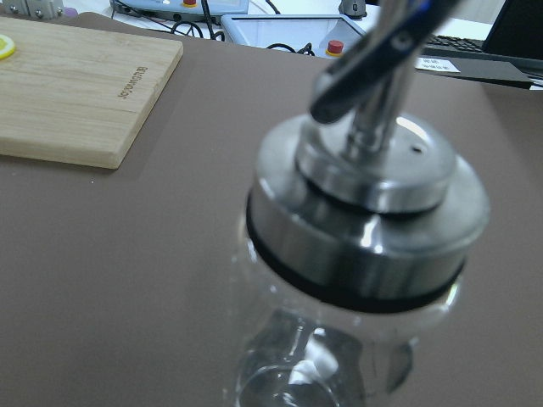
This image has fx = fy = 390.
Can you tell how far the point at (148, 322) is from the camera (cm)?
22.8

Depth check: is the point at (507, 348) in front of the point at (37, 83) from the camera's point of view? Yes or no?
yes

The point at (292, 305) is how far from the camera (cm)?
10.7

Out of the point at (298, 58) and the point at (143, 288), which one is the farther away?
point at (298, 58)

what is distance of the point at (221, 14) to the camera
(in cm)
83.7

